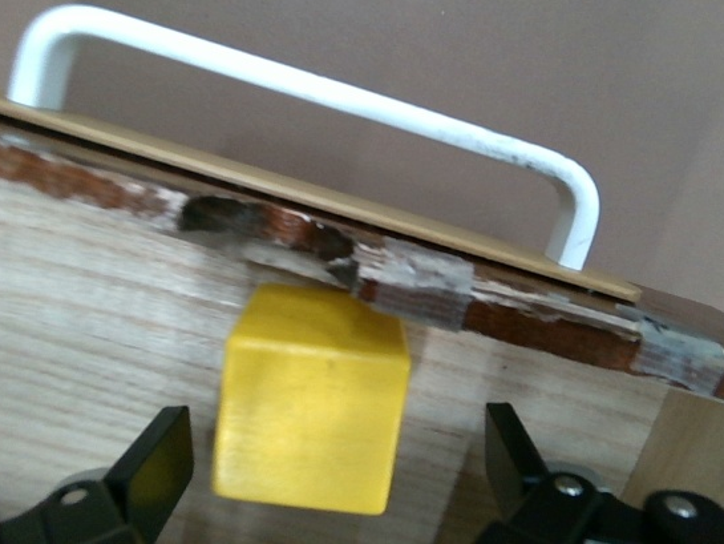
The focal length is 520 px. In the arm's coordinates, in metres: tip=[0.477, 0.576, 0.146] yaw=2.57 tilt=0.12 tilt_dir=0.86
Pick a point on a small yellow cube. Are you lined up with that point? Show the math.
Small yellow cube: pixel (310, 397)
Where the gripper would land: (338, 414)
Error right in the picture: about -0.005 m
Error up in the picture: about 0.021 m
Picture right, in the arm's axes = (cos(yaw), sin(yaw)) = (cos(2.57), sin(2.57)) = (-0.841, 0.541)
Picture up, in the arm's axes = (-sin(yaw), cos(yaw)) = (-0.541, -0.841)
Move = error right * picture right + error up * picture up = -0.005 * (-0.841, 0.541) + 0.021 * (-0.541, -0.841) = (-0.007, -0.020) m
Goal = tip + move = (0.477, 0.576) + (-0.007, -0.020) = (0.470, 0.556) m
Length of the move = sqrt((-0.007)^2 + (-0.020)^2) = 0.021 m
Lined up (within 0.02 m)? 0.021 >= 0.02, so no
